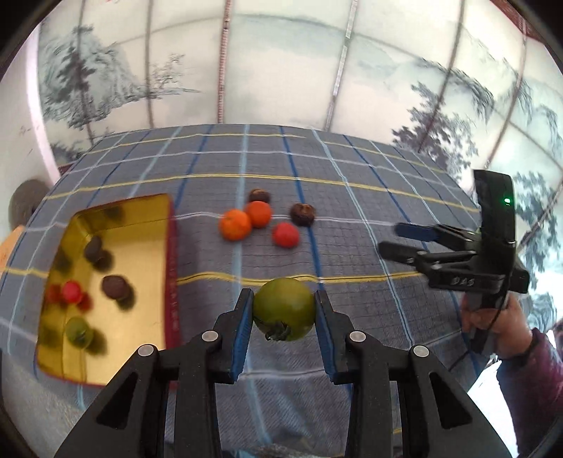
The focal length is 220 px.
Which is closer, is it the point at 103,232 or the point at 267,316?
the point at 267,316

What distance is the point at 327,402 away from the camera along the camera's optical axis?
0.160 meters

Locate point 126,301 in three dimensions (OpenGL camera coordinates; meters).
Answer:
(-0.184, -0.073, -0.198)

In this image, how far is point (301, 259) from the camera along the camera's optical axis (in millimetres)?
276

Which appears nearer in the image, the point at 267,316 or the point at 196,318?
the point at 267,316

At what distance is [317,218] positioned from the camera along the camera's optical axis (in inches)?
13.12

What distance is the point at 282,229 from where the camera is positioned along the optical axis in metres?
0.272

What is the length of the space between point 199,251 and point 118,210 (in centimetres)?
14.2

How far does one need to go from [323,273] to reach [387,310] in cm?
9.7

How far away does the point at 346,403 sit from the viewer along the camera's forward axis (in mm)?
159

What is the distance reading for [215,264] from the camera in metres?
0.248

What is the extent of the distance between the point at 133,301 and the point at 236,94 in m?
0.887

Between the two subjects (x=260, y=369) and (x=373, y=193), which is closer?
(x=260, y=369)

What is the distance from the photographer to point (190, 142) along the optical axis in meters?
0.471

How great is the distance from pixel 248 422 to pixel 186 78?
1.144 m

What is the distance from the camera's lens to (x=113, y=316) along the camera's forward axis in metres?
0.182

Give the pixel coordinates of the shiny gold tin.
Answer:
[160, 246]

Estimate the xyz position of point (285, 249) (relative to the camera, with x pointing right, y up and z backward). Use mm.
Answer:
(5, -14, -283)
